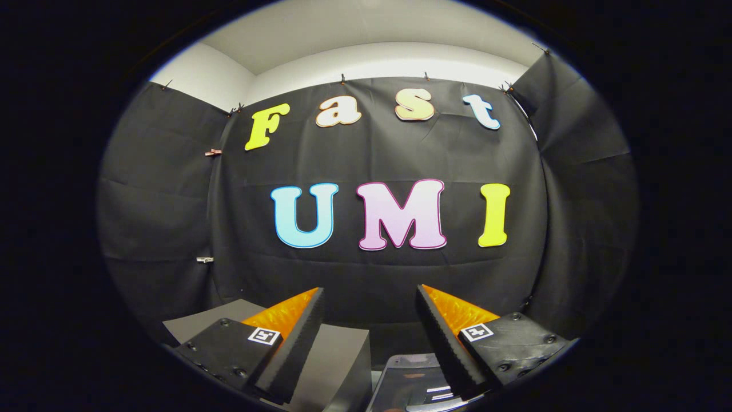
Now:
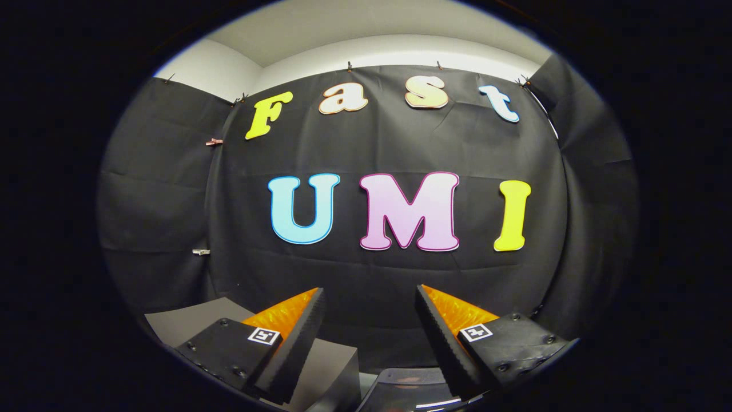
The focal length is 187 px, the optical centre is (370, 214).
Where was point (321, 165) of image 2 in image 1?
[320, 175]
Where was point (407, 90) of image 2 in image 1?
[397, 103]
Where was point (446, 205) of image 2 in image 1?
[434, 208]
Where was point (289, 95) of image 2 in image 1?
[286, 107]
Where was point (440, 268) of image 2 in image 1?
[431, 264]
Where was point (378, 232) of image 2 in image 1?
[374, 234]
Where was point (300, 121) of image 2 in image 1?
[298, 133]
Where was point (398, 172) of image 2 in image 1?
[390, 181]
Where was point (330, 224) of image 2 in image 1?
[331, 229]
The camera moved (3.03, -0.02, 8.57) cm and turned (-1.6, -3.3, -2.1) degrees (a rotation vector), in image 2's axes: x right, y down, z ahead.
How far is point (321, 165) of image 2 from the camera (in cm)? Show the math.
Match in image 1: (320, 175)
Lens distortion: too large to triangulate
Depth by eye ≈ 71.2 cm
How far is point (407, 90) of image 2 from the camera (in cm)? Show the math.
Match in image 1: (397, 103)
Lens distortion: too large to triangulate
Depth by eye ≈ 64.6 cm
